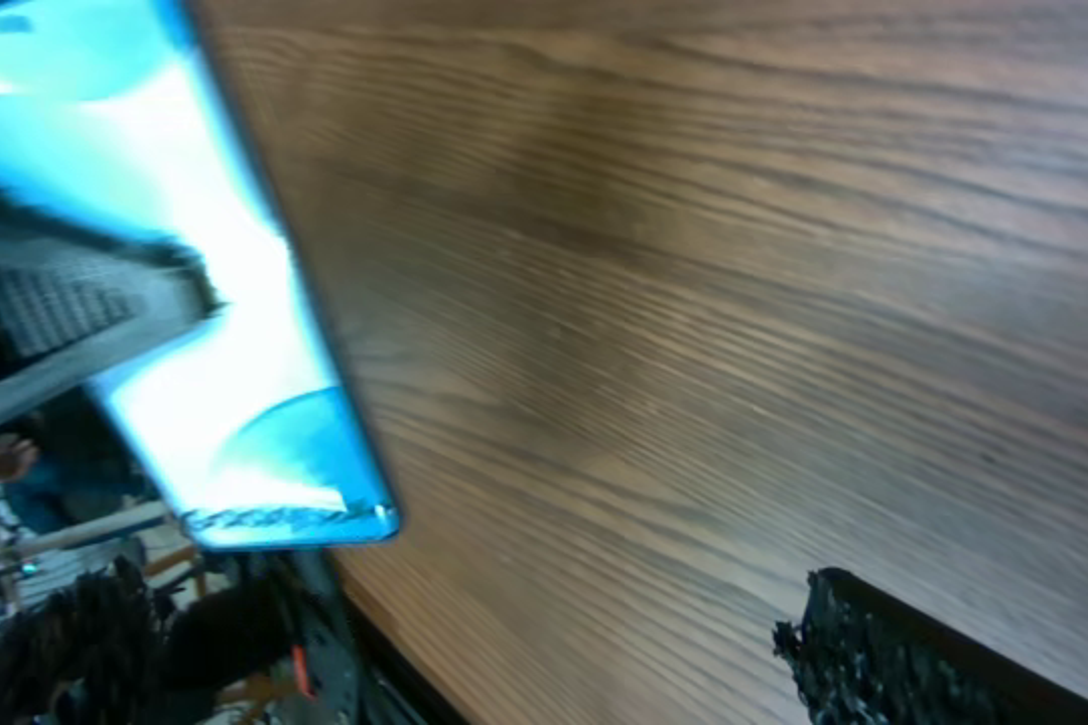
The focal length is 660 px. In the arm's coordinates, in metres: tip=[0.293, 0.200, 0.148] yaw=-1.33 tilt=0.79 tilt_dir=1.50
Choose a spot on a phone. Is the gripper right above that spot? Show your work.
Phone: pixel (63, 97)
Spot straight below the gripper: (838, 396)
Offset right in the picture ≈ -0.103 m
Offset up in the picture ≈ 0.078 m
Picture right, in the arm's axes = (cos(yaw), sin(yaw)) = (cos(-1.33), sin(-1.33)) = (0.238, -0.971)
Picture up, in the arm's axes = (-sin(yaw), cos(yaw)) = (0.971, 0.238)
Move = offset right × picture right + offset up × picture up = -0.103 × (0.238, -0.971) + 0.078 × (0.971, 0.238) = (0.051, 0.119) m
Target = tip + move = (0.293, 0.200) + (0.051, 0.119) = (0.344, 0.319) m
Length of the move = √(0.051² + 0.119²) = 0.129 m
Lined up (within 0.02 m)? 0.129 ≥ 0.02, so no
